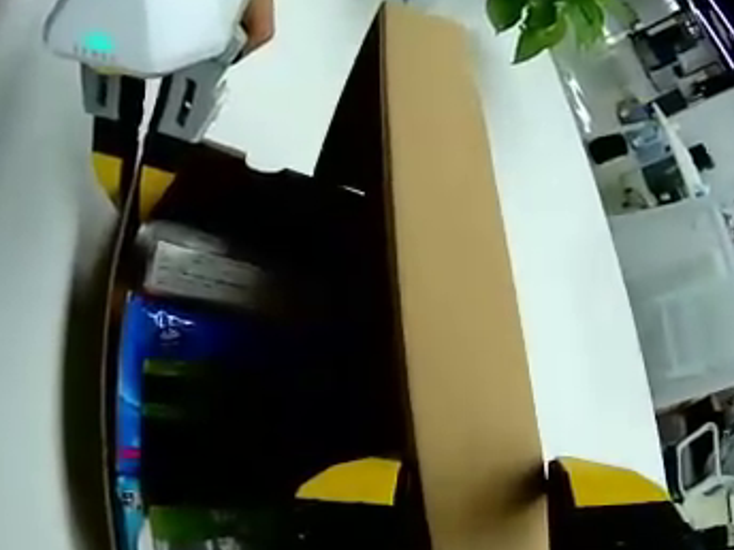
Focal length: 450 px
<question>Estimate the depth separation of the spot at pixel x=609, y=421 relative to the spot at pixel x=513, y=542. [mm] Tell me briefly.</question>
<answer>Close to 527 millimetres.</answer>
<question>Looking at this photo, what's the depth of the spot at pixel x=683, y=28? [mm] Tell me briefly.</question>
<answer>3980 millimetres from the camera.</answer>
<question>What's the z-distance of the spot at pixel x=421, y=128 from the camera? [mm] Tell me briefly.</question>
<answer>The camera is 155 millimetres from the spot at pixel x=421, y=128.</answer>
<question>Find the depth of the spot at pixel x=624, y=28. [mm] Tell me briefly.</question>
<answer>Somewhere near 4417 millimetres.</answer>
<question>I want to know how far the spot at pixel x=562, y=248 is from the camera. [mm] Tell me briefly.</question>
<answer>I'd estimate 692 millimetres.</answer>
